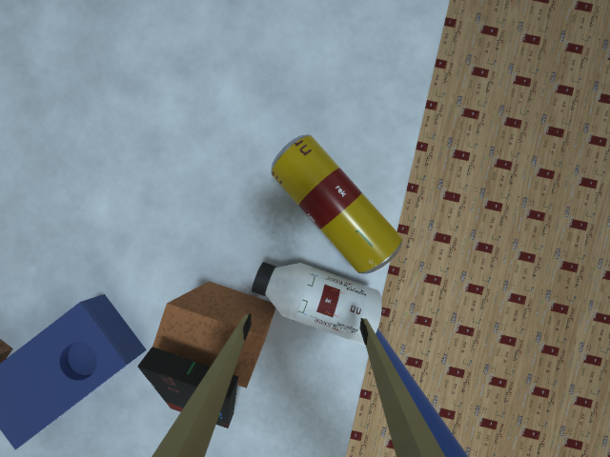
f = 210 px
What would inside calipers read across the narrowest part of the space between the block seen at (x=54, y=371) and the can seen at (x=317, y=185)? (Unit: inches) about 9 inches
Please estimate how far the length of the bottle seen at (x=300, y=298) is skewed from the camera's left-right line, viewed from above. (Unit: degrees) about 19°
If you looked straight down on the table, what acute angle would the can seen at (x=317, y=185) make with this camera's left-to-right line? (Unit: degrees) about 49°
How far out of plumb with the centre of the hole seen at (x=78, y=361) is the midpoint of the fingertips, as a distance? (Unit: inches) about 9 inches
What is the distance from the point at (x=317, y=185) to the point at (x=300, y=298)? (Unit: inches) about 4 inches
